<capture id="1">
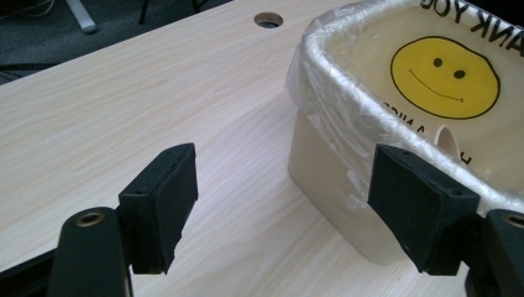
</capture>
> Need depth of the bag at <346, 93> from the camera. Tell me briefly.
Roughly 14.9 cm from the viewpoint.
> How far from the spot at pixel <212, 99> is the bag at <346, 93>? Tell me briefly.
Around 22.2 cm.
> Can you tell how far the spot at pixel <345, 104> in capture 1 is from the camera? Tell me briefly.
15.0 cm from the camera.
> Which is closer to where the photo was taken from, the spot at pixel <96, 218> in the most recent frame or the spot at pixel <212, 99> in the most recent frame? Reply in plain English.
The spot at pixel <96, 218> in the most recent frame, by the look of it.
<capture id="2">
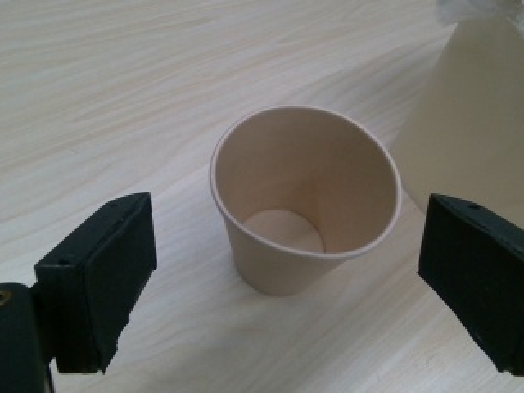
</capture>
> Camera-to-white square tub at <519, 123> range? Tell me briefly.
Roughly 15.2 cm from the viewpoint.
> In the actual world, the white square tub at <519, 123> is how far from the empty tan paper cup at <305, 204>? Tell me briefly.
10.9 cm
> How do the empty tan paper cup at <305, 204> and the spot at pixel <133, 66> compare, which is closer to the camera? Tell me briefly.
Pretty sure it's the empty tan paper cup at <305, 204>.
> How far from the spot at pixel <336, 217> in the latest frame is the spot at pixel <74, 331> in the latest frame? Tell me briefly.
14.7 cm or so.
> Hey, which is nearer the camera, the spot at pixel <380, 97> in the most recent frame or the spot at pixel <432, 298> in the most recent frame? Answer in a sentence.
Pretty sure it's the spot at pixel <432, 298> in the most recent frame.
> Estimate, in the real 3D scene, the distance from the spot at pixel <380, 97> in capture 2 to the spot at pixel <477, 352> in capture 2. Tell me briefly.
roughly 18.9 cm
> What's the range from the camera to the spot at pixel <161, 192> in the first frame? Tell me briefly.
7.1 cm from the camera.
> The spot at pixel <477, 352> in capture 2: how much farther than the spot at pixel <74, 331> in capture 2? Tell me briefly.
Around 12.2 cm deeper.
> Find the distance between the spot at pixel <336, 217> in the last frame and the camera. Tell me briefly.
Around 19.3 cm.
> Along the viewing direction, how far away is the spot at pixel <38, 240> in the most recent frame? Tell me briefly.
About 20.0 cm.
